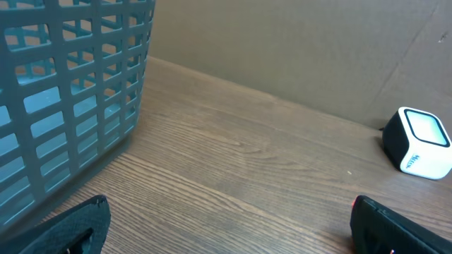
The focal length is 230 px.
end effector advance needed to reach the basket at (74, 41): 11.2 cm.
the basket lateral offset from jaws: Left: 11.5 cm.
